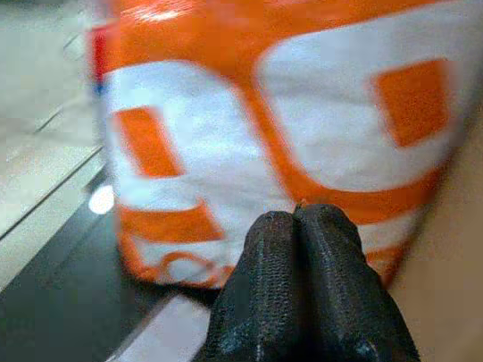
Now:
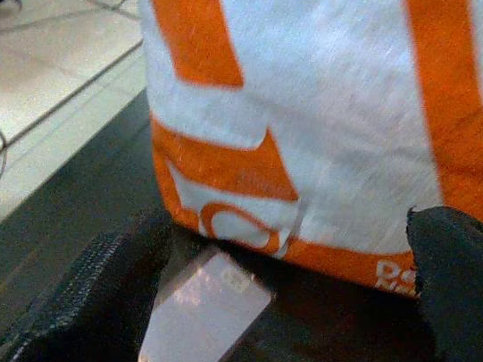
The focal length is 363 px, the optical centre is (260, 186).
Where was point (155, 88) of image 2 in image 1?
[123, 185]
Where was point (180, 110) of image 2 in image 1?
[144, 194]
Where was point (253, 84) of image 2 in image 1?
[190, 172]
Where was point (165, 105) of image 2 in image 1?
[133, 193]
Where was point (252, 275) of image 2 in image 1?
[202, 306]
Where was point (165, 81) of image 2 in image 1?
[131, 180]
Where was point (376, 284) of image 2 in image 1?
hidden
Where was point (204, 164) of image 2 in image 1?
[163, 227]
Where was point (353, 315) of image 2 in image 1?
hidden
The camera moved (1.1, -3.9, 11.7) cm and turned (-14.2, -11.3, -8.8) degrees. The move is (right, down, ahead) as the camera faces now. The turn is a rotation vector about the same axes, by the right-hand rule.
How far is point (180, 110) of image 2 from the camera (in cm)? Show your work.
Same point in image 1: (144, 194)
Lens distortion: small
Without the rotation = (144, 194) rotated by (14.2, 11.3, 8.8) degrees = (224, 92)
Parallax in x = 224 - 180 = 44 px
Pixels from centre = 224 - 260 = -36 px
Depth = (focal length × move right - pixels from centre × move ahead) / parallax = (363 × 1.1 - (-36) × 11.7) / 44 = (399.3 - (-421.2)) / 44 = 820.5 / 44 = 18.6 cm
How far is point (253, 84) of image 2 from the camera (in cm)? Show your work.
Same point in image 1: (190, 172)
Lens distortion: small
Without the rotation = (190, 172) rotated by (14.2, 11.3, 8.8) degrees = (271, 75)
Parallax in x = 271 - 253 = 18 px
Pixels from centre = 271 - 260 = 11 px
Depth = (focal length × move right - pixels from centre × move ahead) / parallax = (363 × 1.1 - 11 × 11.7) / 18 = (399.3 - 128.7) / 18 = 270.6 / 18 = 15.0 cm
